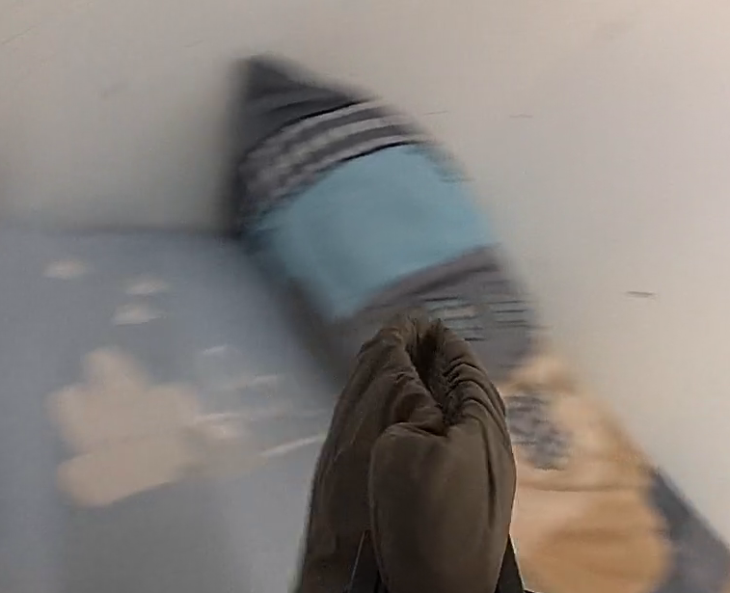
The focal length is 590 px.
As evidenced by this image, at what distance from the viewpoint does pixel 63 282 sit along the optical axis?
0.42m

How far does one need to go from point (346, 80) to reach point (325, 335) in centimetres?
29.5

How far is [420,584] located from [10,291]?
15.39 inches

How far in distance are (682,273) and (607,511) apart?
0.51 m

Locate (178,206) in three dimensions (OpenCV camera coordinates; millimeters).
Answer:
(-193, -97, 594)

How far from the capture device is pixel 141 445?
1.174ft

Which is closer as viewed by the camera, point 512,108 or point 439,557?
point 439,557

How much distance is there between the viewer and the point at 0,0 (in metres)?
0.31

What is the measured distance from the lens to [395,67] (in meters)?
0.67

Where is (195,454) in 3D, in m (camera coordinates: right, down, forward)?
(-0.119, 0.104, 0.387)

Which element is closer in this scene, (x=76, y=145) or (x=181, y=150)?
(x=76, y=145)

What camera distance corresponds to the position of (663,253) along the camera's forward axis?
2.821 ft

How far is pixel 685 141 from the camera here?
84.1cm

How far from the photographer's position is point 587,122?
0.92 metres

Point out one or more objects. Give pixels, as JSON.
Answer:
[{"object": "cuff", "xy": [433, 445]}]

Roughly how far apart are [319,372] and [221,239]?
0.19 meters

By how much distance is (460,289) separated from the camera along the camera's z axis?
0.52m

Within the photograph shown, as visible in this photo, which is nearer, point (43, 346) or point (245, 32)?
point (43, 346)
